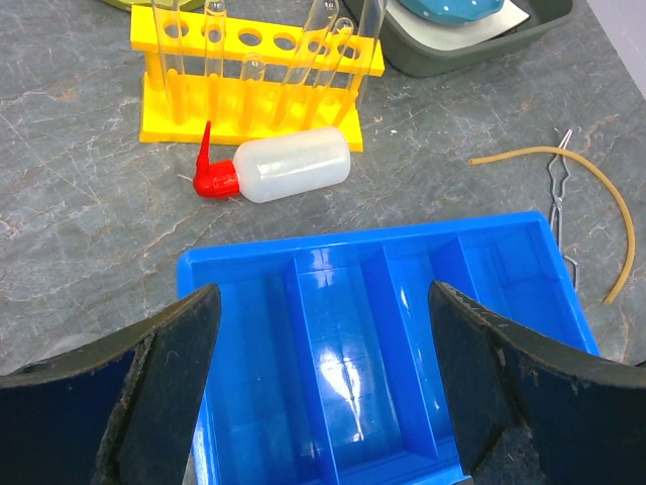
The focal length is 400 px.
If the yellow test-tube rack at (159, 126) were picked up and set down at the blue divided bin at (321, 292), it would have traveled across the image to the right.
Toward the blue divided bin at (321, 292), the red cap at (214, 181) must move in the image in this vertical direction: down.
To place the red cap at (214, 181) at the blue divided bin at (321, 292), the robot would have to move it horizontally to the right in the image.
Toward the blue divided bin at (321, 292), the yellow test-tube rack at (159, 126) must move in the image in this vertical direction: down.
